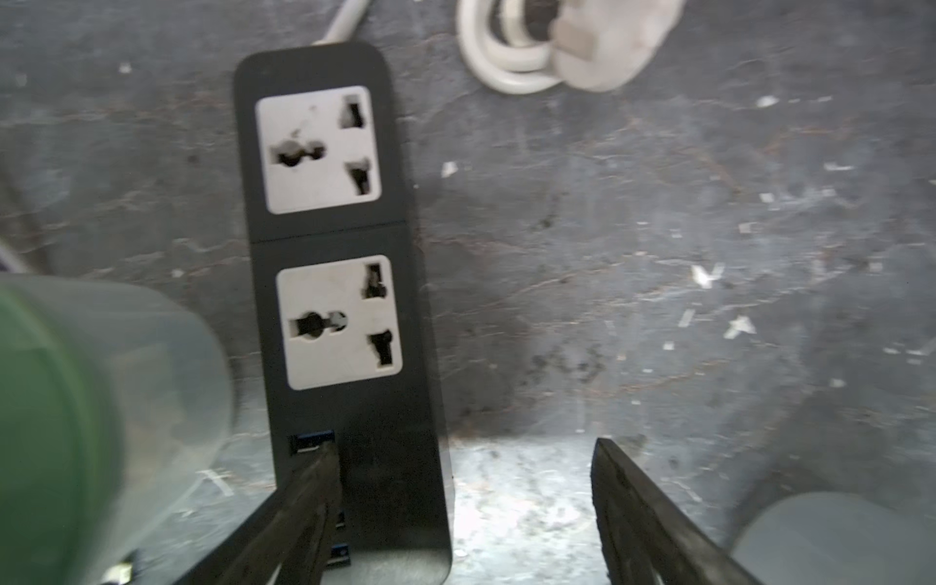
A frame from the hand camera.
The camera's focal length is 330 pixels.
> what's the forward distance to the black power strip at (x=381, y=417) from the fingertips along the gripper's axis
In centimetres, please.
The forward distance from the fingertips along the approach axis to the black power strip at (x=381, y=417) is 0.6 cm.
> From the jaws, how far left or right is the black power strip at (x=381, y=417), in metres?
Lining my fingers up with the black power strip at (x=381, y=417) takes a sideways move of 0.025 m left.
